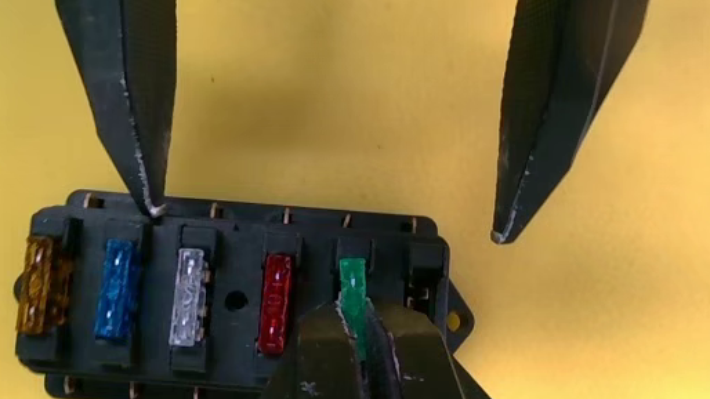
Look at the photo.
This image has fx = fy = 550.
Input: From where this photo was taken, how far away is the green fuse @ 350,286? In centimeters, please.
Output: About 10.8 cm.
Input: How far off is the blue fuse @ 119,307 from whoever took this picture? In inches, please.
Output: It's roughly 4.4 in from the lens.
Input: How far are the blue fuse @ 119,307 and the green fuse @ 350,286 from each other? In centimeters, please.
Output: ~4.7 cm
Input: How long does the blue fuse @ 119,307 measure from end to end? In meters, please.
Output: It's about 0.021 m long.
